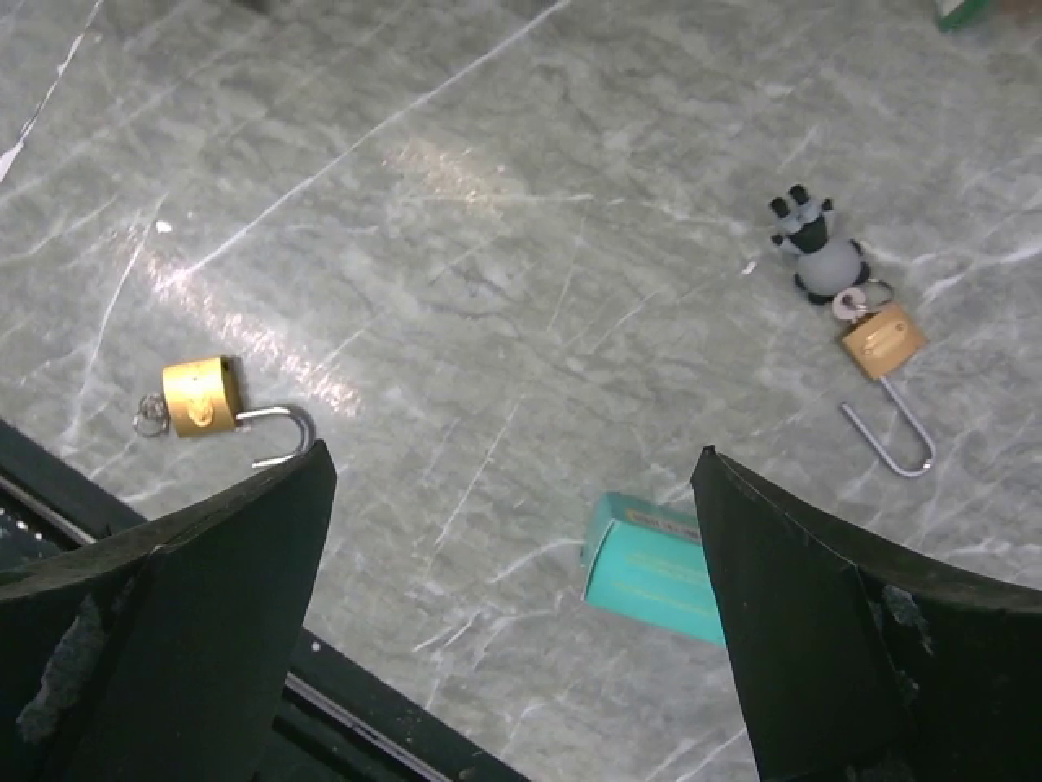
How wide is the small padlock at (201, 390), so I know how far to open the claw? Answer in centimetres.

3.5 cm

Estimate the camera's range to the small padlock at (201, 390). Answer in centimetres.

31.4 cm

